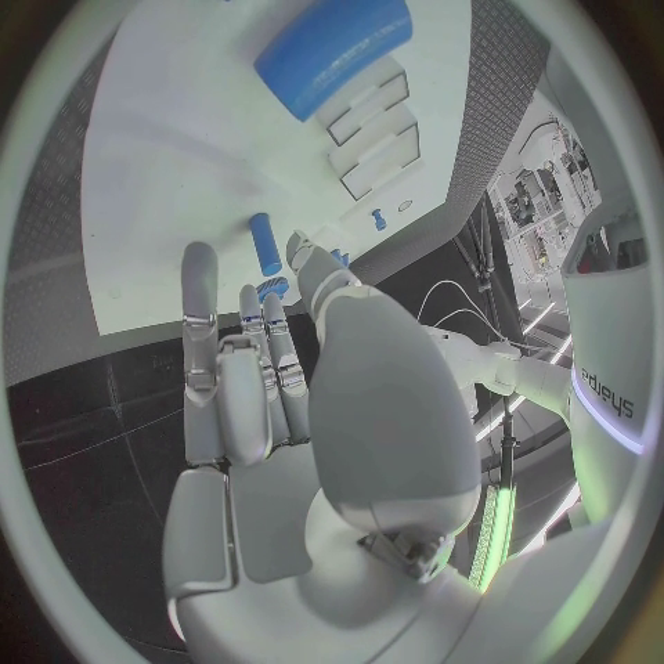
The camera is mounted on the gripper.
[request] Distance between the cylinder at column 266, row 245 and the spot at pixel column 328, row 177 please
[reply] 7.3 cm.
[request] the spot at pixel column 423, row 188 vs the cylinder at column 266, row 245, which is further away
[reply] The spot at pixel column 423, row 188.
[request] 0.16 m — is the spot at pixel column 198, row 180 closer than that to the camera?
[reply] Yes.
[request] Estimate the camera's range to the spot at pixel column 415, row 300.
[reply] 76.8 cm.
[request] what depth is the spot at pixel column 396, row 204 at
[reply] 21.3 cm.
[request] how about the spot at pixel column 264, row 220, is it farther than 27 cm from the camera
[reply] No.
